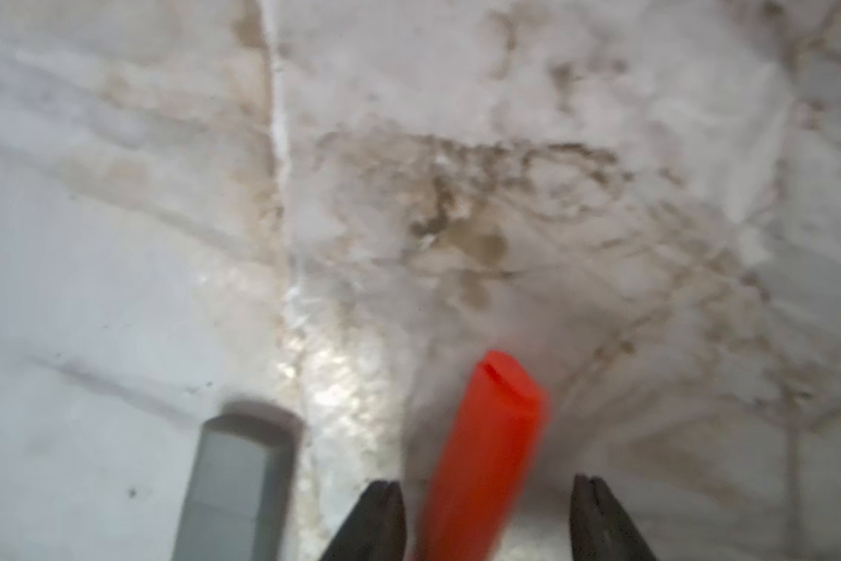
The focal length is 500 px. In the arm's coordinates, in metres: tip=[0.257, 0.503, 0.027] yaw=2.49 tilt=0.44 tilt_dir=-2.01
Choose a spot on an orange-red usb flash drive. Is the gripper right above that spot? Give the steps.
Orange-red usb flash drive: pixel (501, 418)
Where the gripper would land: (493, 505)
Error right in the picture ≈ 0.002 m
Error up in the picture ≈ 0.017 m
Picture right, in the arm's axes = (cos(yaw), sin(yaw)) = (cos(2.49), sin(2.49)) = (-0.795, 0.606)
Picture up, in the arm's axes = (-sin(yaw), cos(yaw)) = (-0.606, -0.795)
Move = error right × picture right + error up × picture up = 0.002 × (-0.795, 0.606) + 0.017 × (-0.606, -0.795) = (-0.012, -0.012) m
New position = tip + move = (0.257, 0.503) + (-0.012, -0.012) = (0.245, 0.491) m
Length of the move = √((-0.012)² + (-0.012)²) = 0.017 m
Lined up (within 0.02 m)? 0.017 < 0.02, so yes
